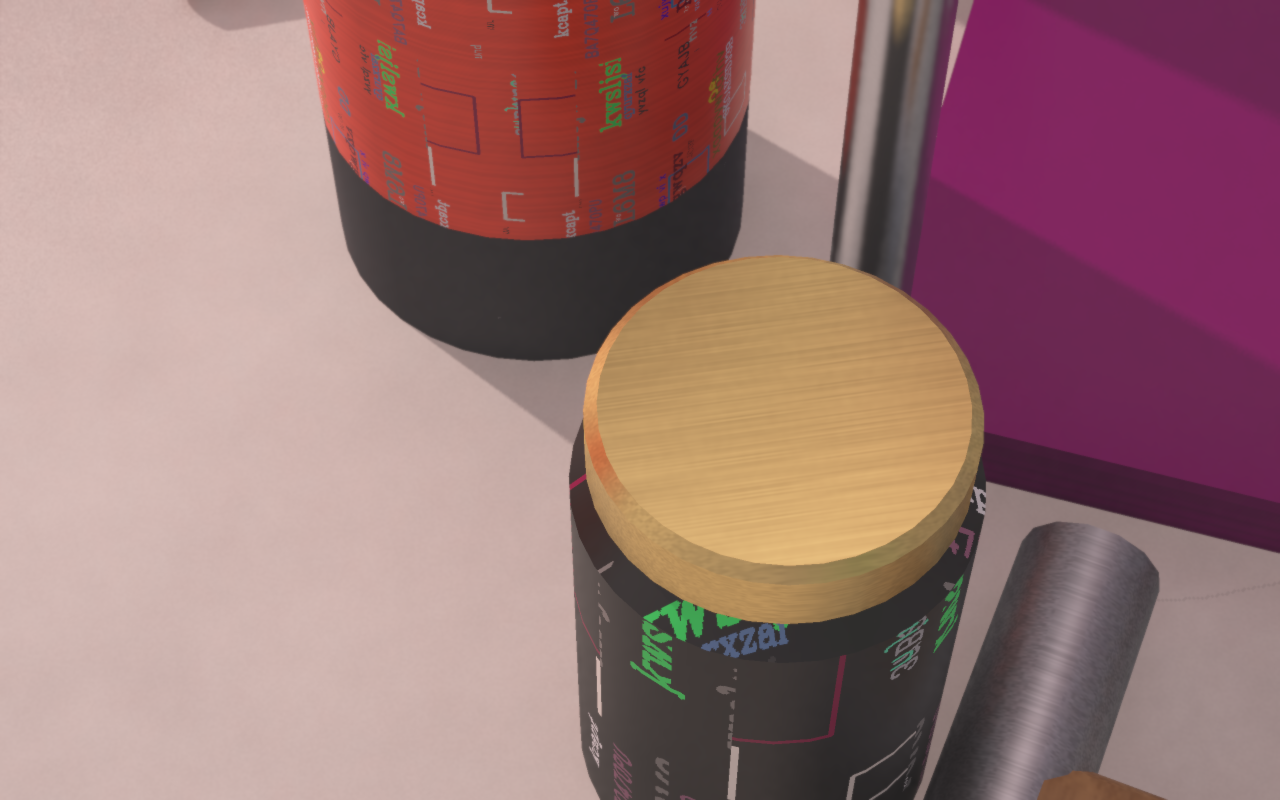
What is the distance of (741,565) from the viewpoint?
0.317 meters

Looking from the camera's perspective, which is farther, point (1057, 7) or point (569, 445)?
point (1057, 7)

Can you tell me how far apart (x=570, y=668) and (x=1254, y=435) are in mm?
140

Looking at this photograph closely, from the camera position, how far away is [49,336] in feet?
1.558

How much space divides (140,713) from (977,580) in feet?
0.531

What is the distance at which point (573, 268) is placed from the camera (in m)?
0.447

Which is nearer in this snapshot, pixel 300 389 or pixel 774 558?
pixel 774 558

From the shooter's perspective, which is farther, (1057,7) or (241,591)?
(1057,7)

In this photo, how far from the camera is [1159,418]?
44.3 centimetres

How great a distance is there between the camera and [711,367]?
0.336m

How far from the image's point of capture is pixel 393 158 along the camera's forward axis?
43.1 centimetres

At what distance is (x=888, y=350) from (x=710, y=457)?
0.033m

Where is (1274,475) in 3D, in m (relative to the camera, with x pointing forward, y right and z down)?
(0.435, 0.122, 0.014)

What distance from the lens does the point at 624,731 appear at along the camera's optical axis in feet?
1.219

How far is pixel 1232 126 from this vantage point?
0.486m

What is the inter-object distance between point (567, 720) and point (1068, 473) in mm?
109

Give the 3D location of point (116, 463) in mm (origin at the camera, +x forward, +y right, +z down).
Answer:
(457, -105, 13)

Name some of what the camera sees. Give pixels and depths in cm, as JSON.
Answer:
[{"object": "jar", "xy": [771, 536], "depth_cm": 31.9}]
